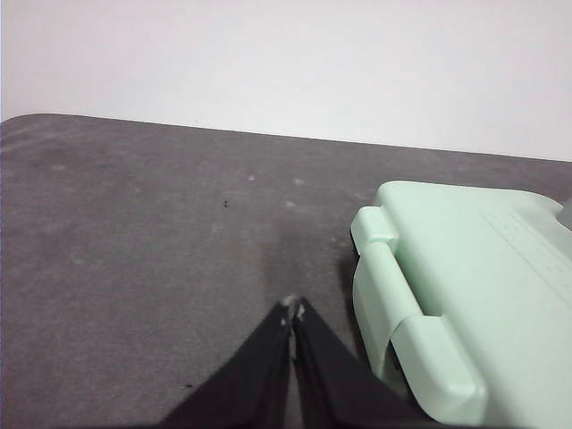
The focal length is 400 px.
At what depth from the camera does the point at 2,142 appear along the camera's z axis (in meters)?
0.535

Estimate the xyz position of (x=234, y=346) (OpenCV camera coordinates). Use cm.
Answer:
(-4.0, 9.2, 28.3)

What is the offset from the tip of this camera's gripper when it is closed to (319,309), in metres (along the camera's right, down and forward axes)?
(0.022, 0.049, 0.194)

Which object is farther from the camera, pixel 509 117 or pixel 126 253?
pixel 509 117

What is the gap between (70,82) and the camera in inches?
25.21

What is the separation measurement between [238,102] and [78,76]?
0.249 m

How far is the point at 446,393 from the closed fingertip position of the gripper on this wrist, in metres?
0.094

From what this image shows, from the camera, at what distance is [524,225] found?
304mm

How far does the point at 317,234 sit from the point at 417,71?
1.314ft

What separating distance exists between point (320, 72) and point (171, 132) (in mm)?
261

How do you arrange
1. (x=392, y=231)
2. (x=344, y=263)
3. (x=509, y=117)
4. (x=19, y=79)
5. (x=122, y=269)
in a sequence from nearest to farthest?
1. (x=392, y=231)
2. (x=122, y=269)
3. (x=344, y=263)
4. (x=19, y=79)
5. (x=509, y=117)

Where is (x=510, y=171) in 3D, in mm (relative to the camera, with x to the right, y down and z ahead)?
(365, -73, 683)

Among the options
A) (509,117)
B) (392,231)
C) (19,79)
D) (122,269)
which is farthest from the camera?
(509,117)

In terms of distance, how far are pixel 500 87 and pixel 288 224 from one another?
50.2 cm

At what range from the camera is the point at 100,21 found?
602 millimetres

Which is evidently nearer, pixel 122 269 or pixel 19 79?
pixel 122 269

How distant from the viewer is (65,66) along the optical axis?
628 mm

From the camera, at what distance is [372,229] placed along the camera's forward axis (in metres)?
0.294

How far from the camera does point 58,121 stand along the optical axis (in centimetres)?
63.1

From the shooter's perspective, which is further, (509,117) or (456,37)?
(509,117)

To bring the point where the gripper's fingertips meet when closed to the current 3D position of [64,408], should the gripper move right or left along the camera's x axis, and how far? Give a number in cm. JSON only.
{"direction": "left", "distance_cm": 12.8}

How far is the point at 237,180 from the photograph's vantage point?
525 millimetres

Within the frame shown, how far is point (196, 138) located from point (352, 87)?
27.3 cm

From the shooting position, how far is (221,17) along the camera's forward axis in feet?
2.005

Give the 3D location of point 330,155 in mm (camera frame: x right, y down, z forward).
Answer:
(60, -97, 654)

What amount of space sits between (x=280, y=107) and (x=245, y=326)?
0.470 meters

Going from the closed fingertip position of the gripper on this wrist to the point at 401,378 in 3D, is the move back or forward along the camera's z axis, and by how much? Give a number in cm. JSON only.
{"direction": "forward", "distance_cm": 8.3}
